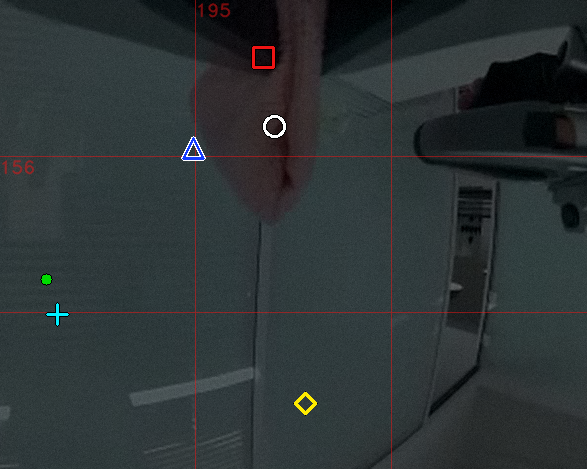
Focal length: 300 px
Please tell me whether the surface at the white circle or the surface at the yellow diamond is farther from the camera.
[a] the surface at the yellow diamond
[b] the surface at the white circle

a

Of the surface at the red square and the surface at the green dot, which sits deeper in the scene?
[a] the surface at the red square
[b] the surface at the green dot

b

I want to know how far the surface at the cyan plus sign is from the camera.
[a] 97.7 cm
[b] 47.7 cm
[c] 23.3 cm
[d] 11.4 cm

b

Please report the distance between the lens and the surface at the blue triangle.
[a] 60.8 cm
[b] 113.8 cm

a

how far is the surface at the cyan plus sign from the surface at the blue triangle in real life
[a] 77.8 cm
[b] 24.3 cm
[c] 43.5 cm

c

